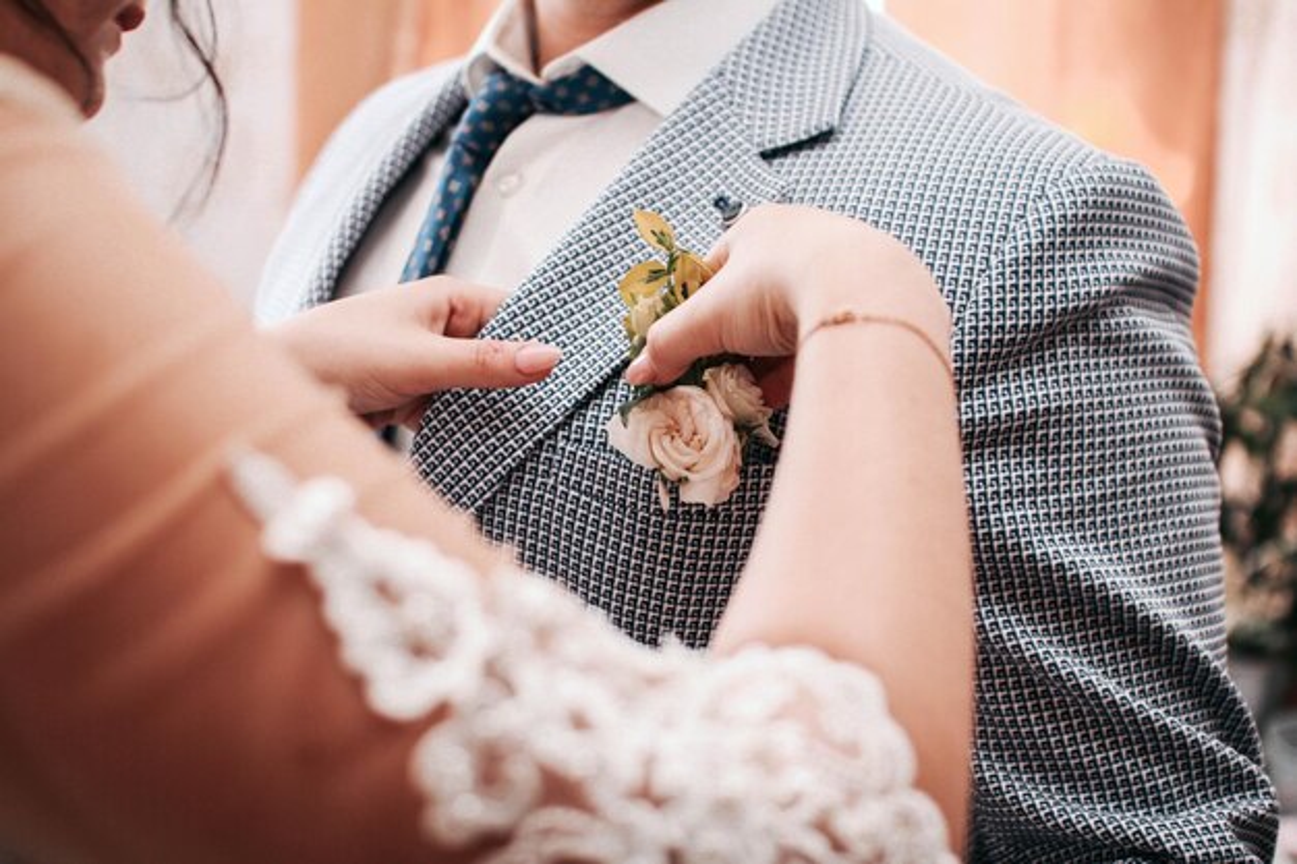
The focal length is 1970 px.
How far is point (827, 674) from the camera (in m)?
0.581
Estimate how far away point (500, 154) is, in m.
0.971
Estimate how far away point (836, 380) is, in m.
0.625
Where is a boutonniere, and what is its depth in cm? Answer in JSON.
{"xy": [693, 402], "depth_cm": 76.7}
